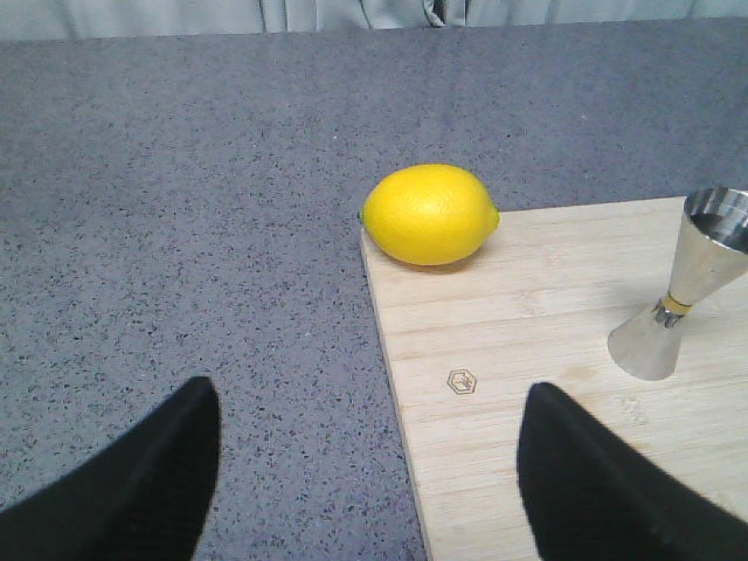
Is the shiny steel hourglass jigger lost if only the right half of the frame is kept?
(A) no
(B) yes
Answer:
A
Were this image turned on its side clockwise, would the lemon be shown below or above the shiny steel hourglass jigger?
(A) above
(B) below
Answer:
A
